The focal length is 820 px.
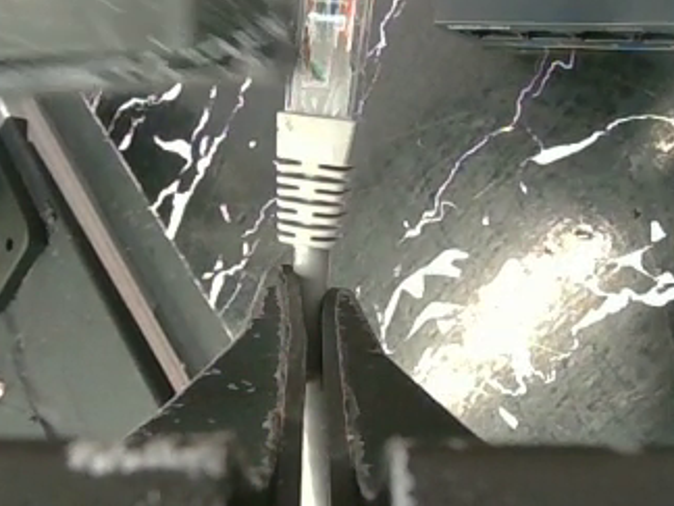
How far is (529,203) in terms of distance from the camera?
0.714ft

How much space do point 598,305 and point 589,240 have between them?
0.053 ft

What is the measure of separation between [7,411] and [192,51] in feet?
1.01

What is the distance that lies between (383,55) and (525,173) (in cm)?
6.2

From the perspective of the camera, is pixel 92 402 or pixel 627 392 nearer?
pixel 627 392

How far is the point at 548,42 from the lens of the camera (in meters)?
0.21

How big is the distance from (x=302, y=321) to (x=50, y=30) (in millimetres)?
63

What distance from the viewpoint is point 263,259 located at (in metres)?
0.28

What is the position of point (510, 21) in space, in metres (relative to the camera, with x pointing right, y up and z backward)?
(0.042, 0.056, -0.195)

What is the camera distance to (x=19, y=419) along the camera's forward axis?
0.35 m

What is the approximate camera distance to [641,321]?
19.9 centimetres

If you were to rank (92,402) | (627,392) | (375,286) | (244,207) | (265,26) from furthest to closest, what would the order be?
(92,402) → (244,207) → (375,286) → (627,392) → (265,26)

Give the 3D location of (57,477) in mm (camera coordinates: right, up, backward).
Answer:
(-12, -10, -35)

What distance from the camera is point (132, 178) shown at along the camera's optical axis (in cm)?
32.1

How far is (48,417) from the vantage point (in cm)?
33.7

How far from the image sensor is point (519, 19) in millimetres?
194

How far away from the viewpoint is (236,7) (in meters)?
0.09

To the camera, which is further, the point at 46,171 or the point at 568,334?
the point at 46,171

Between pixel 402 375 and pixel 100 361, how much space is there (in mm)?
244

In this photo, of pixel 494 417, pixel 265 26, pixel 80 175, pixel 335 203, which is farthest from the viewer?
pixel 80 175

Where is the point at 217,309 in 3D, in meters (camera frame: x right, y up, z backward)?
(-0.042, -0.019, -0.287)

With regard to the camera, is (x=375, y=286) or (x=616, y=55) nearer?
(x=616, y=55)

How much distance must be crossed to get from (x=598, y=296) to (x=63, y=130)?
0.808ft
